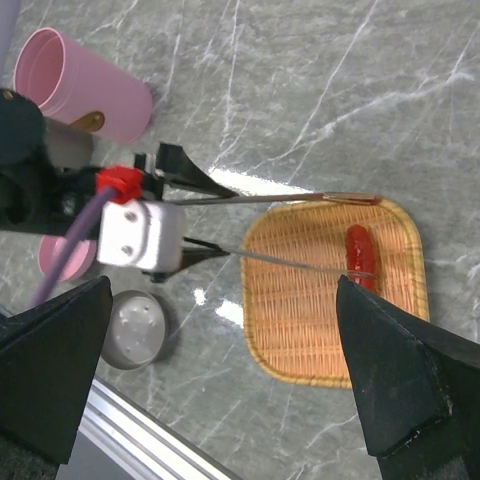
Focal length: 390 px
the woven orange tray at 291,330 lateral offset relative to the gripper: 0.07 m right.
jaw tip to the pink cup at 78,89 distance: 0.44 m.
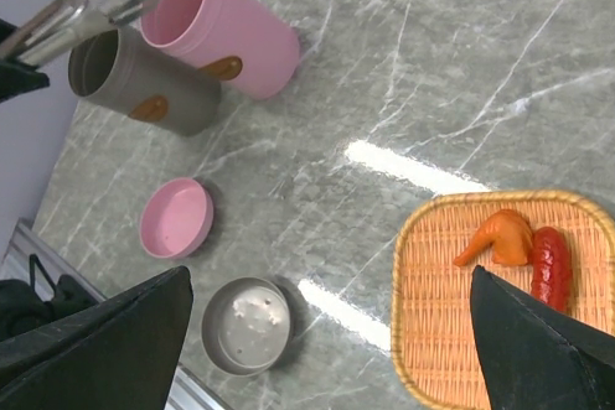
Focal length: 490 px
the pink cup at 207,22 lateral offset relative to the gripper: 0.14 m left.
